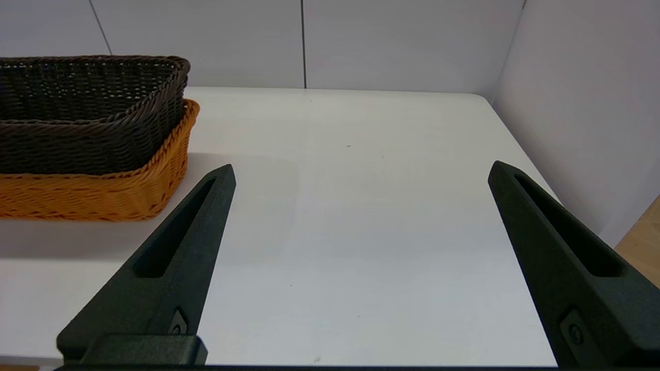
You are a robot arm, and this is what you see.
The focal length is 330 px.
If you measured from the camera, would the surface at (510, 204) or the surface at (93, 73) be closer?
The surface at (510, 204)
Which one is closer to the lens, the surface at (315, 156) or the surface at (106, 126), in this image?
The surface at (106, 126)
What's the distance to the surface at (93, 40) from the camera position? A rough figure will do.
25 in
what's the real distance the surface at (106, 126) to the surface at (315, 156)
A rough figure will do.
10 in
